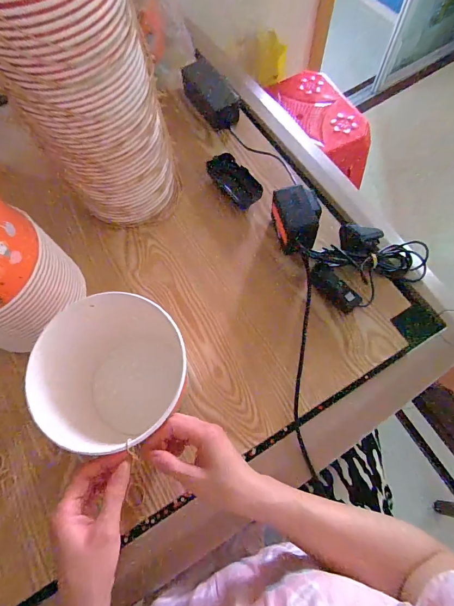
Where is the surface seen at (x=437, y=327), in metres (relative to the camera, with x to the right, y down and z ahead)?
(0.292, 0.034, 0.469)

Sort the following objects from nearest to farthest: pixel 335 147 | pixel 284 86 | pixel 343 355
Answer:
pixel 343 355, pixel 335 147, pixel 284 86

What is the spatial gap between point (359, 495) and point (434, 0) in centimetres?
191.4

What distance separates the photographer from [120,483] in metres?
0.316

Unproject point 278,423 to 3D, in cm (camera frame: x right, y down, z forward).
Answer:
(6.7, 15.6, 43.8)

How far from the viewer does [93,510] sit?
1.002ft

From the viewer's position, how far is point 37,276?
469mm

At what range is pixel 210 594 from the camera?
1.191ft

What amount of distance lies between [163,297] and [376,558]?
0.395m

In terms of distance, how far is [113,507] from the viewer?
1.000ft

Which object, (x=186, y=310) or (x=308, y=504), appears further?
(x=186, y=310)

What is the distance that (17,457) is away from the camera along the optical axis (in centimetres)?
44.1

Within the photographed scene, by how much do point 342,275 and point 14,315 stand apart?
0.455 meters

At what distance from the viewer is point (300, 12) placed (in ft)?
3.366

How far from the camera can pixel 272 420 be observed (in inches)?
17.34

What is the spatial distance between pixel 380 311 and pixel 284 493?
27.8 centimetres

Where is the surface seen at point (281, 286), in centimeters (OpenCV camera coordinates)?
(8.1, -2.5, 49.9)

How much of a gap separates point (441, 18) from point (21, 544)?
220.5cm

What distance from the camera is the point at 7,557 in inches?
16.25

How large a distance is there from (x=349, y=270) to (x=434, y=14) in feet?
5.552

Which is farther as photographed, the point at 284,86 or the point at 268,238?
the point at 284,86

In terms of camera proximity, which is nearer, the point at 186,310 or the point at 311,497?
the point at 311,497

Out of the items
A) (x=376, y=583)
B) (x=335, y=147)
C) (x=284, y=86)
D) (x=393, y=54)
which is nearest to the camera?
(x=376, y=583)
